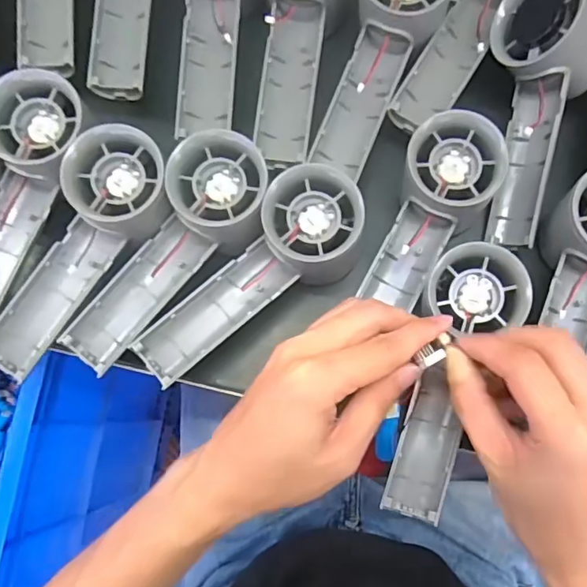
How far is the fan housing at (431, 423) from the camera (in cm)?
29.0
